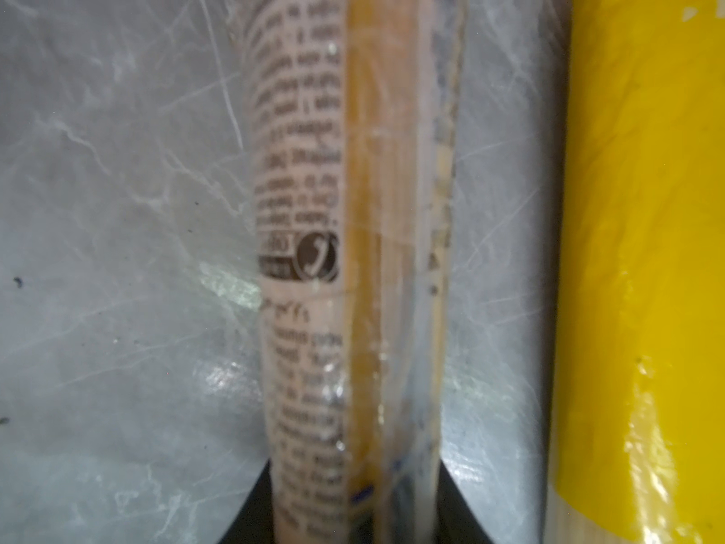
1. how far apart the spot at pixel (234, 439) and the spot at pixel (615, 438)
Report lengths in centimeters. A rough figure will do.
About 11 cm
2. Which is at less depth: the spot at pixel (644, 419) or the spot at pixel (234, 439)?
The spot at pixel (644, 419)
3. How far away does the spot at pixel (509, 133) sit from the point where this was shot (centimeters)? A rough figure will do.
About 9 cm
